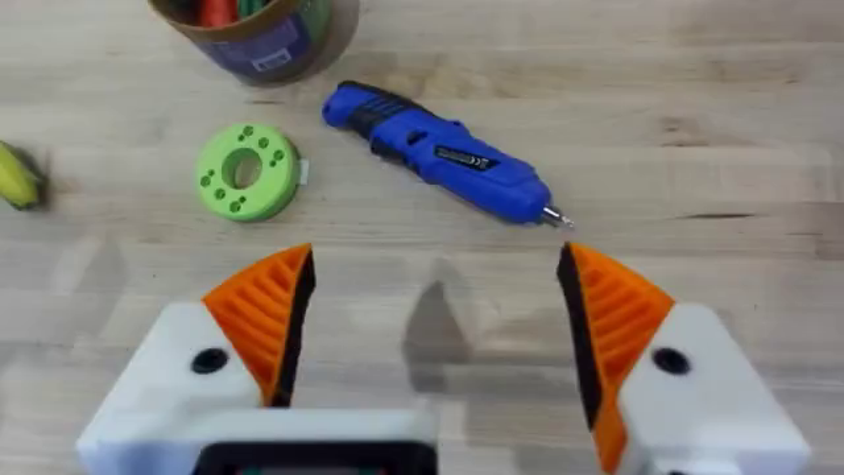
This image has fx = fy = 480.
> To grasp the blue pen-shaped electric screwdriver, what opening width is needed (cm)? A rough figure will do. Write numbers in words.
Five centimetres.
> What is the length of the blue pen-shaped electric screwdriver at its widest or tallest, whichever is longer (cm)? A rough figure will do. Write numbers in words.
Twenty-one centimetres.
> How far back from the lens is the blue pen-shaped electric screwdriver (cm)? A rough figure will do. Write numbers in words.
Thirty-nine centimetres.
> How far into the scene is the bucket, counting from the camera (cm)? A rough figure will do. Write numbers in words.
Thirty-nine centimetres.
